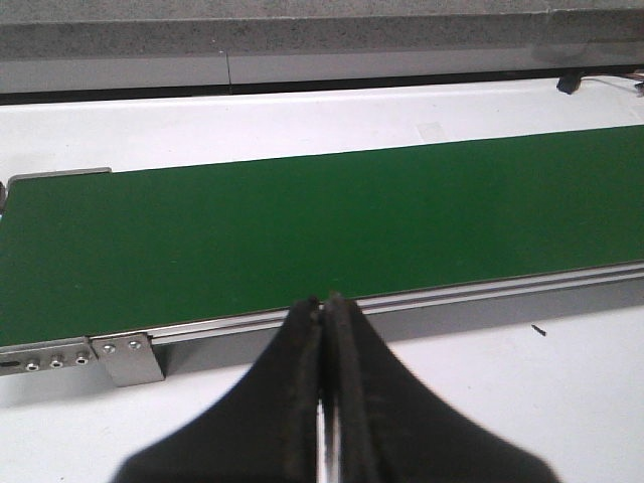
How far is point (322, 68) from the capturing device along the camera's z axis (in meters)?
0.592

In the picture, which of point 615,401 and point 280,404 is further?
point 615,401

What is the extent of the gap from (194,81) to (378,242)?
0.340 metres

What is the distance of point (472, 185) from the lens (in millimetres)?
410

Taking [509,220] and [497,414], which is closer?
[497,414]

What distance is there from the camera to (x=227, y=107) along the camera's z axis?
0.577m

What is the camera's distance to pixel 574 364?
0.385 meters

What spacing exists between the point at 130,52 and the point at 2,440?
38.3cm

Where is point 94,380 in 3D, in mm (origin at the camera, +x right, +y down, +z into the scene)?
(-165, 116, 358)

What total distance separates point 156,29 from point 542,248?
0.426m

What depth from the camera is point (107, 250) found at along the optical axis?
353mm

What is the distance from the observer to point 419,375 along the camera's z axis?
372mm

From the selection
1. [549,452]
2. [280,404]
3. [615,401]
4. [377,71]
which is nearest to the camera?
[280,404]

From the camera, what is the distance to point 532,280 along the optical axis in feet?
1.161

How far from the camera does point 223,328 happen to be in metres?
0.326

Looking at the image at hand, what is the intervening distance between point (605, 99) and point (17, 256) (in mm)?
656

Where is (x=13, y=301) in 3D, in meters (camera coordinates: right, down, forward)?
(-0.200, 0.053, 0.322)

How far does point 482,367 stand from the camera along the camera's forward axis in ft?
1.246

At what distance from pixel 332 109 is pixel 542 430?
39.1 centimetres

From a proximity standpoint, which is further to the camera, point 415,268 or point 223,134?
point 223,134

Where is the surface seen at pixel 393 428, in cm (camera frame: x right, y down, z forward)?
(1.0, 2.8, 6.7)

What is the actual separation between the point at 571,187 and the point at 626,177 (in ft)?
0.176

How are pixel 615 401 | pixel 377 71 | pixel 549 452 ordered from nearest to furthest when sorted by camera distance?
pixel 549 452
pixel 615 401
pixel 377 71
